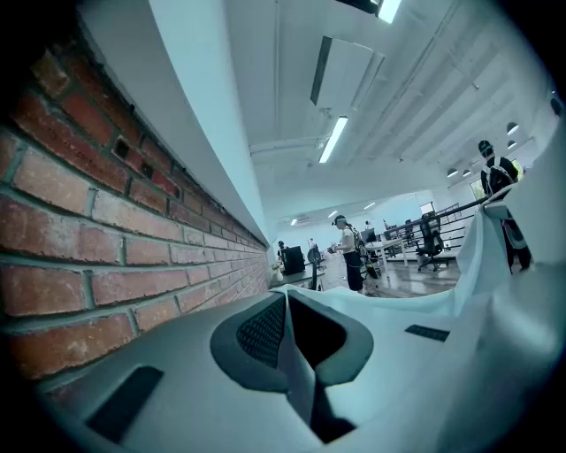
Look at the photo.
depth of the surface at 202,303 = 310 mm
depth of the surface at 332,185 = 3687 mm
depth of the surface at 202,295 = 329 mm
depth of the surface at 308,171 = 3548 mm
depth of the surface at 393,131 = 2500 mm
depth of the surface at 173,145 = 223 mm
